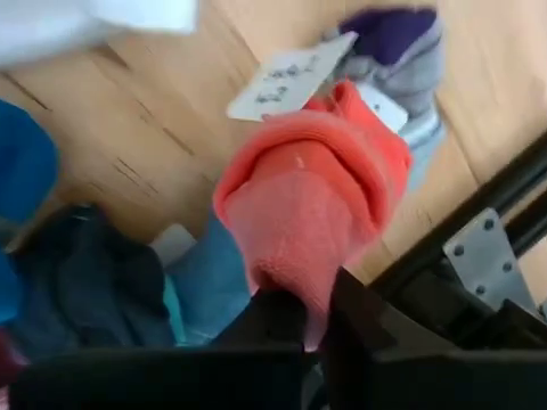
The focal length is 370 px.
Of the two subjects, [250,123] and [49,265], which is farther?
[250,123]

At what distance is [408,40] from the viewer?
0.585 ft

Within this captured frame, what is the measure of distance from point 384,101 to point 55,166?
0.538ft

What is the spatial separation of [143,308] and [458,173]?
0.752 ft

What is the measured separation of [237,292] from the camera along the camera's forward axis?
0.602ft

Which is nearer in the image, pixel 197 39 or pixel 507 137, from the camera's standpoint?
pixel 197 39

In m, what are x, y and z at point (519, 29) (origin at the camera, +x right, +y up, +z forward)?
(0.160, 0.115, 0.238)

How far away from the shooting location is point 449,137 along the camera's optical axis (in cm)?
25.3

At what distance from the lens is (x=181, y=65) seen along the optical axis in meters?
0.188

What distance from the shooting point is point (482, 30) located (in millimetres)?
231

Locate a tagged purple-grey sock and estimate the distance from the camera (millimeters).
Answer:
(391, 51), 180 millimeters

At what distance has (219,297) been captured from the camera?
0.184m

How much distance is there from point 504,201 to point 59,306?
0.297 m

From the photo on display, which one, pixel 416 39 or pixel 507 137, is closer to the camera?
pixel 416 39

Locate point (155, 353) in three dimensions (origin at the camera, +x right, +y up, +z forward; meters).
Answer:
(-0.011, -0.014, 0.035)

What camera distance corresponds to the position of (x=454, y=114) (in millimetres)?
247

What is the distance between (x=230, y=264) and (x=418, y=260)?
0.515 feet

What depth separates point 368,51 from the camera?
0.184 m
